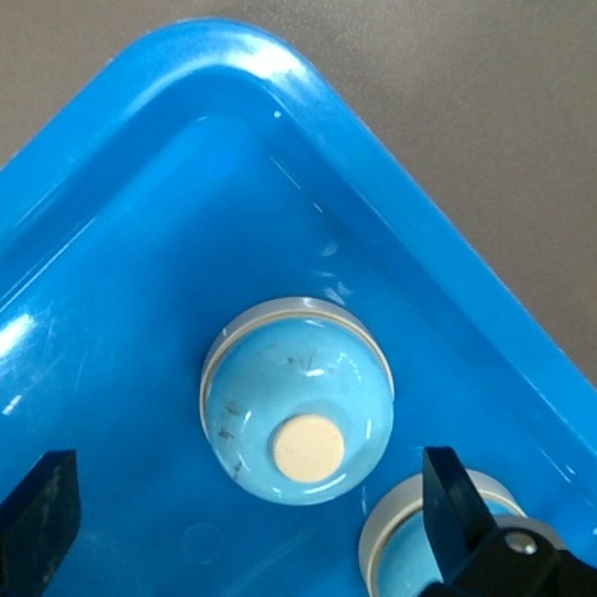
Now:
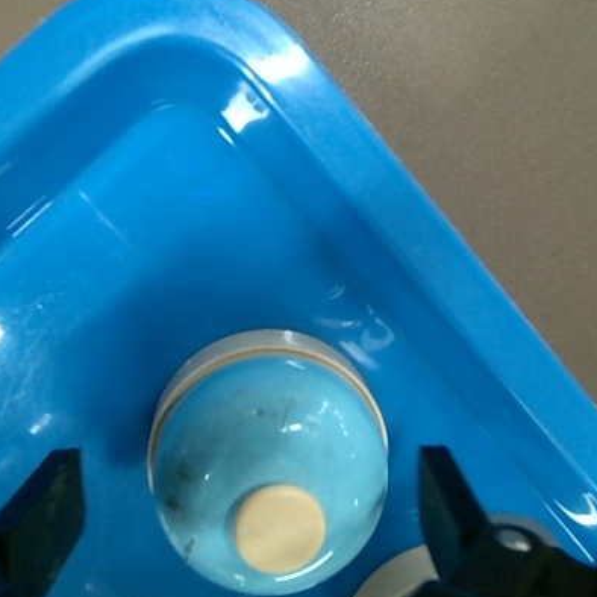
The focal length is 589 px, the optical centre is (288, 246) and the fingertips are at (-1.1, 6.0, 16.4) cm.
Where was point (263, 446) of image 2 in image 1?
[294, 386]
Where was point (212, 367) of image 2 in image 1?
[249, 328]
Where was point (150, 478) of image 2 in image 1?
[202, 417]
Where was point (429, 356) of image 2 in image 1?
[425, 314]
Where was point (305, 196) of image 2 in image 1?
[318, 188]
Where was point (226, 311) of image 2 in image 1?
[256, 282]
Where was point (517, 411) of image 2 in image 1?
[502, 361]
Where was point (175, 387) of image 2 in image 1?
[220, 343]
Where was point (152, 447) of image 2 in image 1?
[203, 393]
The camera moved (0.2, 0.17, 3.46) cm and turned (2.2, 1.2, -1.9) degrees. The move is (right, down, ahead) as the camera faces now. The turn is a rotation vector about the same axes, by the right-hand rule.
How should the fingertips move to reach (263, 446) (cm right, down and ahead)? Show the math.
In image 1: (294, 386)
Lens distortion: small
With the camera's turn undone = (294, 386) rotated by (-2.2, -1.2, 1.9) degrees = (277, 410)
Parallax in y = 410 - 446 = -36 px
Pixels from centre = 410 - 246 = 164 px
Depth = (focal length * move down - pixels from centre * move ahead) / parallax = (589 * 0.17 - 164 * 3.46) / (-36) = (100.13 - 567.44) / (-36) = -467.31 / (-36) = 13.0 cm
Right of the camera = (x - centre x) * depth / focal length = (263 - 288) * 13.0 / 589 = -0.6 cm
Down from the camera = (y - centre y) * depth / focal length = (446 - 246) * 13.0 / 589 = 4.4 cm
From the fingertips = (right, down, depth) - fingertips = (-0.6, 4.4, 13.0) - (-1.1, 6.0, 16.4) = (0.5, -1.6, -3.4) cm
Between the fingers? no
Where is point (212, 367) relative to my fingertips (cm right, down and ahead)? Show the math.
In image 1: (249, 328)
Lens distortion: small
With the camera's turn undone = (249, 328) rotated by (-2.2, -1.2, 1.9) degrees = (233, 350)
Parallax in x = 233 - 212 = 21 px
Pixels from centre = 233 - 288 = -55 px
Depth = (focal length * move right - pixels from centre * move ahead) / parallax = (589 * 0.2 - (-55) * 3.46) / 21 = (117.8 - (-190.3)) / 21 = 308.1 / 21 = 14.7 cm
Right of the camera = (x - centre x) * depth / focal length = (212 - 288) * 14.7 / 589 = -1.9 cm
Down from the camera = (y - centre y) * depth / focal length = (367 - 246) * 14.7 / 589 = 3.0 cm
From the fingertips = (right, down, depth) - fingertips = (-1.9, 3.0, 14.7) - (-1.1, 6.0, 16.4) = (-0.8, -3.0, -1.7) cm
Between the fingers? no
